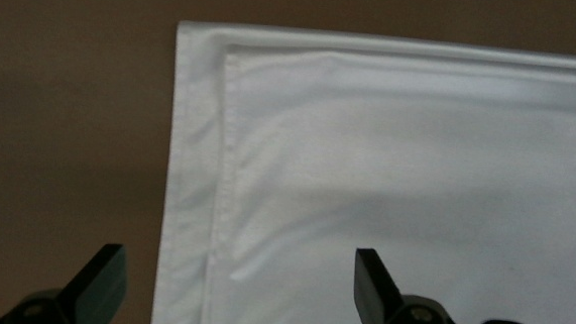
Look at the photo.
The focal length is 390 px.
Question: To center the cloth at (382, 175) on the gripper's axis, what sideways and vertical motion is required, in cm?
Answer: right by 10.3, then up by 0.4

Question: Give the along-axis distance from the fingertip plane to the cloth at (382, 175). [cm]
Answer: 14.7

